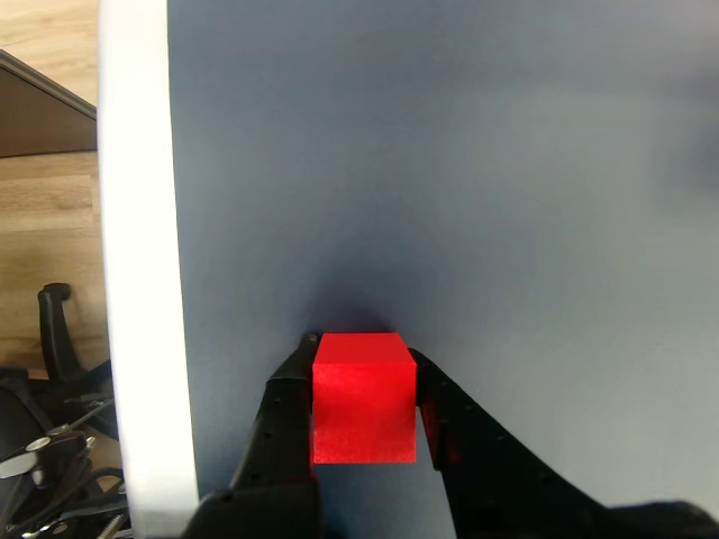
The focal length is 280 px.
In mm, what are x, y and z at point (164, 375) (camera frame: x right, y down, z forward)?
(-104, 59, 154)

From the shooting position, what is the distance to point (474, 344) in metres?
0.151

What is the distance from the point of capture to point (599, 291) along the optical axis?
0.488 feet

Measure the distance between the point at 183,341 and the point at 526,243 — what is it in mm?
194

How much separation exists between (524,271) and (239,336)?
15.8 cm

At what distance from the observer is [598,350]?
0.493 feet

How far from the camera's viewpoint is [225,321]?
0.152m

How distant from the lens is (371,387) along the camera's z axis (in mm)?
107

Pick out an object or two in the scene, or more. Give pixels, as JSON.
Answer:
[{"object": "red cube", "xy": [364, 396]}]

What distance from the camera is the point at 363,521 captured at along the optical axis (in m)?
0.151

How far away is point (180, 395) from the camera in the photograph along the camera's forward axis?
0.154 metres

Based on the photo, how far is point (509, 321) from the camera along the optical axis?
0.492 feet

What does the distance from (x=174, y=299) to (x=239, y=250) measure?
0.148 feet

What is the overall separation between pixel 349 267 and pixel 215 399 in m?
0.105

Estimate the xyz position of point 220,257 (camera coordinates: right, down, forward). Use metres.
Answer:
(-0.071, -0.006, 0.151)
